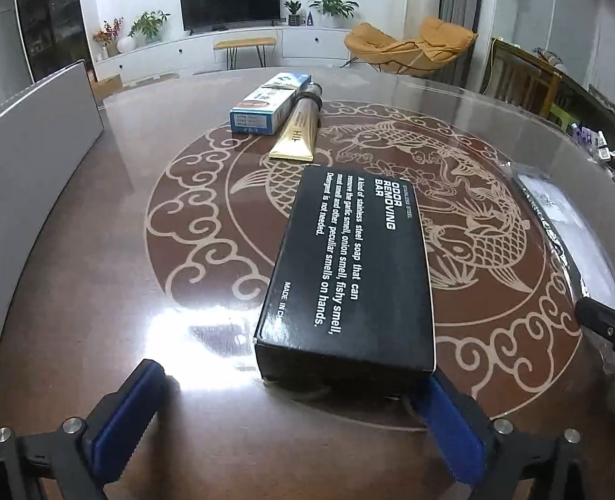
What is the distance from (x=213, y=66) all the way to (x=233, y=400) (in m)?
2.835

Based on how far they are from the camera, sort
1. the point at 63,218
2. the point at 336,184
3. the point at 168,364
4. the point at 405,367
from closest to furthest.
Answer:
the point at 405,367, the point at 168,364, the point at 336,184, the point at 63,218

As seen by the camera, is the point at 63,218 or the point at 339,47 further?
the point at 339,47

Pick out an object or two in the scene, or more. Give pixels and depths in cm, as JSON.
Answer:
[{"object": "blue-white carton", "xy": [270, 102], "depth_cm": 22.2}, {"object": "gold tube", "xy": [297, 134], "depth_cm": 21.1}]

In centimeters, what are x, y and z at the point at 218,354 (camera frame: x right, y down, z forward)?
(-3.5, 4.1, 10.6)

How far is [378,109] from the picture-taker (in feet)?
0.923

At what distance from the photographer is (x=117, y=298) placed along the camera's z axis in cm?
11.9

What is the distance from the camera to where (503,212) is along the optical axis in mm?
179

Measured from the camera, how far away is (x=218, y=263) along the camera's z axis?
136 millimetres

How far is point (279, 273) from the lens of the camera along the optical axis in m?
0.097

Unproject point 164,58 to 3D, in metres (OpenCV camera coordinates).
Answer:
(-1.247, -1.808, 2.024)

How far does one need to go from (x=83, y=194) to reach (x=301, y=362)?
0.212 m

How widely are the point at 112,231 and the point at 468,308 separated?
0.203 meters

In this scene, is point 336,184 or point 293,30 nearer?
point 336,184

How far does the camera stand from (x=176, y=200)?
0.547 feet

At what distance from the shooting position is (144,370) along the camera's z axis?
8.7 centimetres

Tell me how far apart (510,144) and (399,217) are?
29.4cm

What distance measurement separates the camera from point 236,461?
3.12 inches
